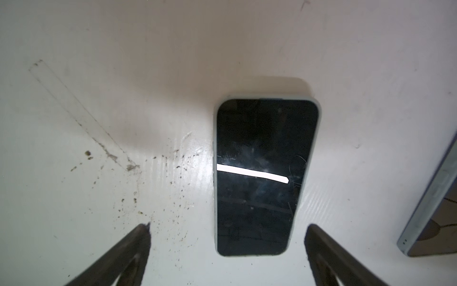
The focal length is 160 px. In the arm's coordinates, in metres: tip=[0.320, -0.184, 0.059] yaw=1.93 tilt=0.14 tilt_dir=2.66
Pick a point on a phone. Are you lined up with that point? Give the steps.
Phone: pixel (265, 130)
Where the gripper would land: (222, 188)
Error right in the picture ≈ 0.032 m
Error up in the picture ≈ 0.048 m
Picture right, in the arm's axes = (cos(yaw), sin(yaw)) = (cos(1.93), sin(1.93)) = (-0.352, 0.936)
Picture up, in the arm's axes = (-sin(yaw), cos(yaw)) = (-0.936, -0.352)
Move = error right × picture right + error up × picture up = 0.032 × (-0.352, 0.936) + 0.048 × (-0.936, -0.352) = (-0.056, 0.013) m
New position = tip + move = (0.320, -0.184) + (-0.056, 0.013) = (0.264, -0.171) m
Distance to move = √((-0.056)² + 0.013²) = 0.057 m
Lined up (within 0.02 m)? 0.057 ≥ 0.02, so no
